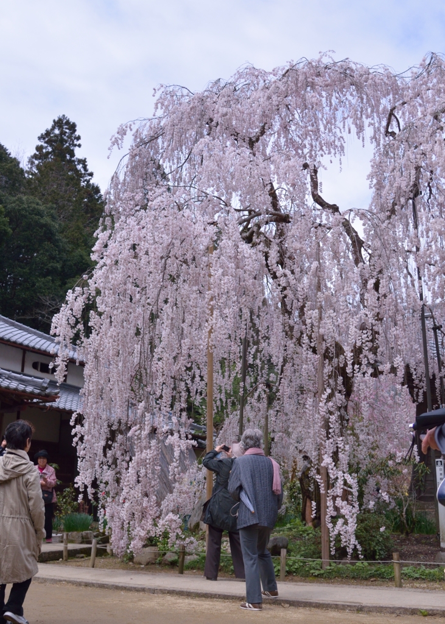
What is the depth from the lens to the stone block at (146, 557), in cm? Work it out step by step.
Edge pixels: (133, 559), (160, 554)
Actual size across the view: about 37.5 cm
Apparent size = sqrt((160 - 133)^2 + (559 - 554)^2) = 27 px
Focal length: about 590 px
Distance from the camera = focal length * actual size / apparent size = 590 * 37.5 / 27 = 819.4 cm
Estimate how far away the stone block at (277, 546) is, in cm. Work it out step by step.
Edge pixels: (267, 545), (288, 545)
Actual size across the view: about 28.2 cm
Apparent size = 288 - 267 = 21 px
Distance from the camera = focal length * actual size / apparent size = 590 * 28.2 / 21 = 792.3 cm
